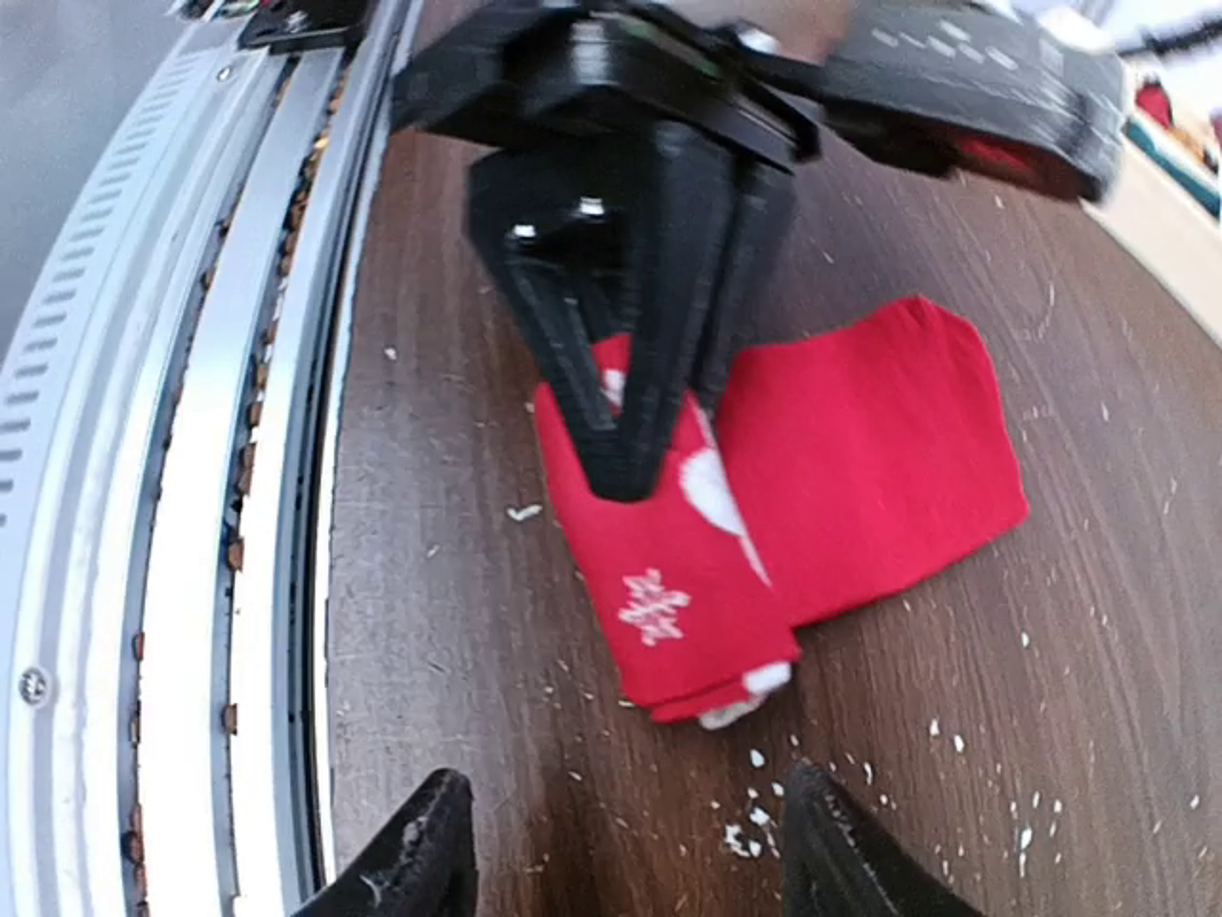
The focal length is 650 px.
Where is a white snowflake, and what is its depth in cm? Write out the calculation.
Position in the image: (652, 610)
Edges: (647, 644), (659, 572)
Size in pixels = √((659 − 647)² + (644 − 572)²) = 73 px
True size ≈ 1.5 cm
Depth = focal length × true size / size in pixels = 650 × 1.5 / 73 = 13.4 cm
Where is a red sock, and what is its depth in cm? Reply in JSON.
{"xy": [871, 467], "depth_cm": 17.7}
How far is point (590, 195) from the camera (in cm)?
12.9
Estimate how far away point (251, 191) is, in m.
0.209
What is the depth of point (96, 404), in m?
0.160
